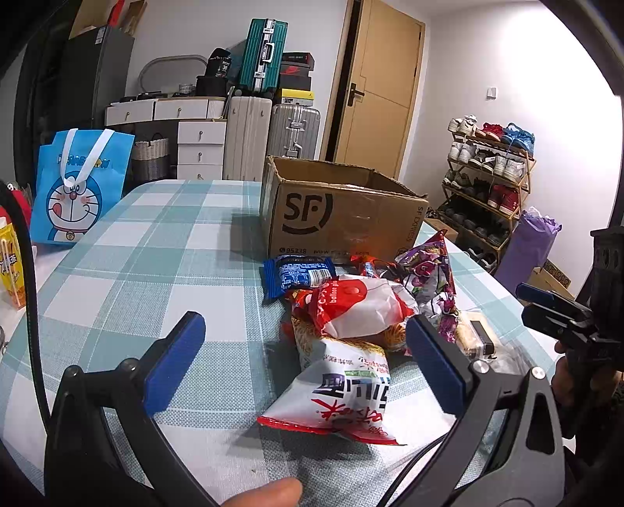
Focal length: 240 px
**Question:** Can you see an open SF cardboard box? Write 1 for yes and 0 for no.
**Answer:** 1

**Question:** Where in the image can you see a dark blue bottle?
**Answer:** not in frame

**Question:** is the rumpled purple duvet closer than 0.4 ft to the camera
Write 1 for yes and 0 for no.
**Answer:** not visible

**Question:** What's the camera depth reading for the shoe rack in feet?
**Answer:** 5.1 ft

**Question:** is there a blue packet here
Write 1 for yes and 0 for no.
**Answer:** 1

